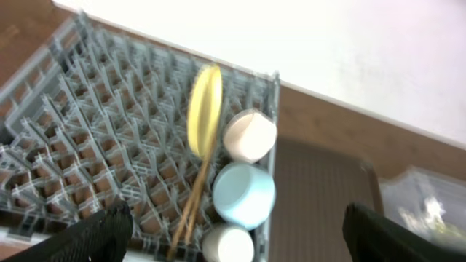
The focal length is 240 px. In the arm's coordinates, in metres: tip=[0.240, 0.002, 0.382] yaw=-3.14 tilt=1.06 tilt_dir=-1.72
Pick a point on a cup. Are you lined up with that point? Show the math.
Cup: at (227, 244)
Going straight down, the gripper lands: below the picture
Gap right in the picture ≈ 0.068 m
Gap up in the picture ≈ 0.028 m
Picture right, in the arm's axes = (cos(yaw), sin(yaw)) = (cos(-3.14), sin(-3.14)) = (-1.000, -0.002)
Picture up, in the arm's axes = (-sin(yaw), cos(yaw)) = (0.002, -1.000)
Move = gap right * picture right + gap up * picture up = 0.068 * (-1.000, -0.002) + 0.028 * (0.002, -1.000) = (-0.068, -0.028) m
New position = tip + move = (0.240, 0.002) + (-0.068, -0.028) = (0.172, -0.026) m
Length of the move = sqrt((-0.068)^2 + (-0.028)^2) = 0.074 m
Lined up (within 0.02 m)? 0.074 >= 0.02, so no
